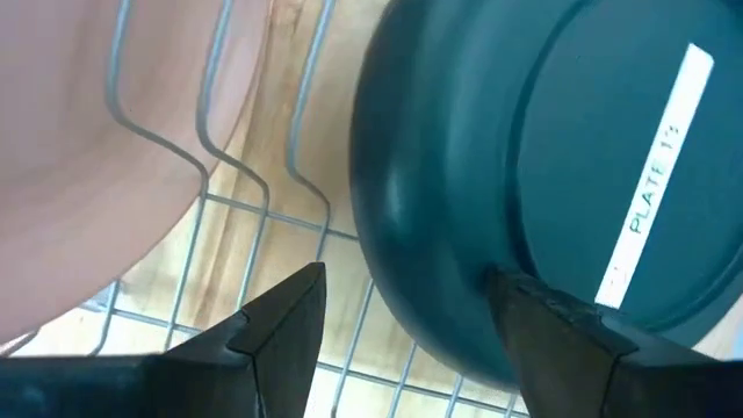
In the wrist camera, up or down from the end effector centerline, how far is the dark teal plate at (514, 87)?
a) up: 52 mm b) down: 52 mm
a
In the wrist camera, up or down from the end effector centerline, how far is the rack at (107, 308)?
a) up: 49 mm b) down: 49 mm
b
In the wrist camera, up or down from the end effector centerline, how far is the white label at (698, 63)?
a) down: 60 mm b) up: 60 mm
b
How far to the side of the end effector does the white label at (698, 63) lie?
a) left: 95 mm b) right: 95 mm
b
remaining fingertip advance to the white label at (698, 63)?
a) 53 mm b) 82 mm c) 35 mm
c
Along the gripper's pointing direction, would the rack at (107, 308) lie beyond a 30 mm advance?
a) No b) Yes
b
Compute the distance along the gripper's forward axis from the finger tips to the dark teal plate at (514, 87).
15 mm
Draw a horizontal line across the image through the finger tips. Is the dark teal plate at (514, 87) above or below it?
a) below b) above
b
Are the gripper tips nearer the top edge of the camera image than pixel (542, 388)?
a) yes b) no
a
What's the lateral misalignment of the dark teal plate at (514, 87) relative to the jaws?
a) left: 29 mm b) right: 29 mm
b
